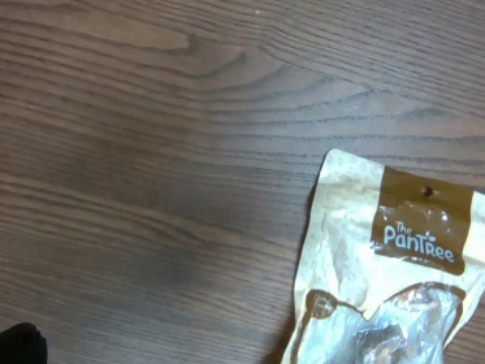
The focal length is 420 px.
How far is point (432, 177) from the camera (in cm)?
30.9
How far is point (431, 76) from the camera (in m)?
0.299
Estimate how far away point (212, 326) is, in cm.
31.3
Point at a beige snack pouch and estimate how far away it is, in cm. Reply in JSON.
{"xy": [411, 241], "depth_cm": 29.0}
